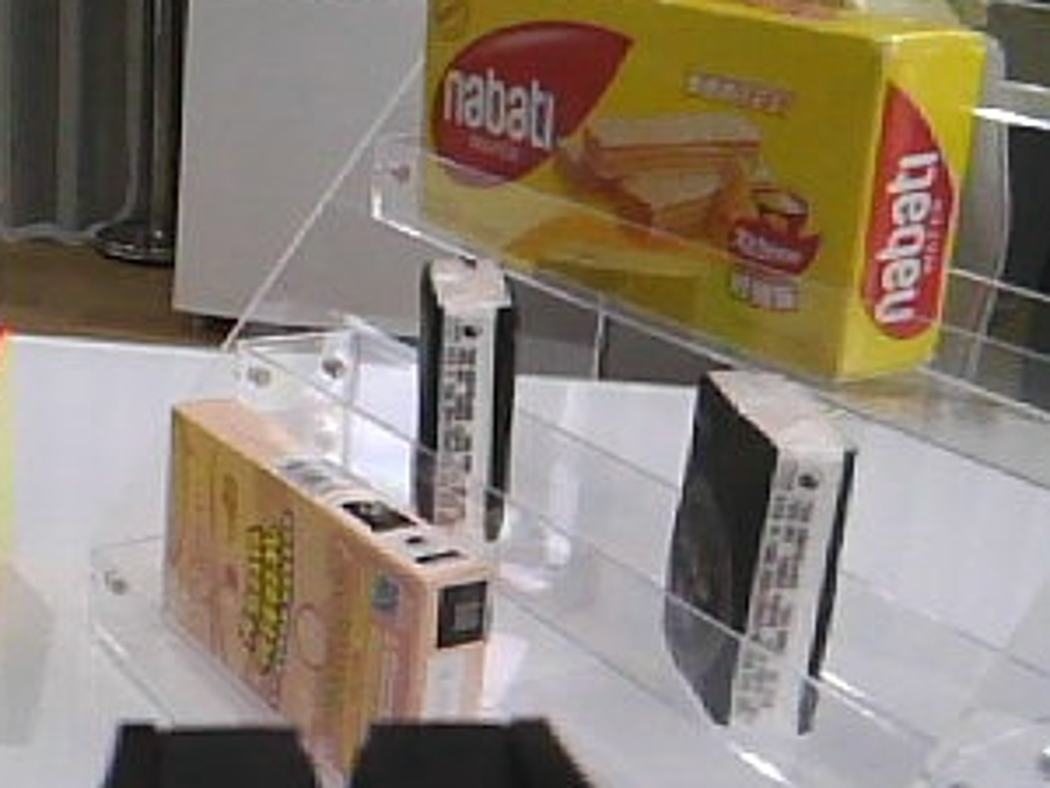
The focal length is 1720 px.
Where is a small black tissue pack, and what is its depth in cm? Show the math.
Pixel: (761, 551)
Edges: (727, 724), (783, 378)
Apparent size = sqrt((783 - 727)^2 + (724 - 378)^2) = 351 px
True size: about 8.6 cm
Distance = focal length * true size / apparent size = 1720 * 8.6 / 351 = 42.1 cm
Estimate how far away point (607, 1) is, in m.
0.51
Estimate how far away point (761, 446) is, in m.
0.41
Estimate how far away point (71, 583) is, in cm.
65.4
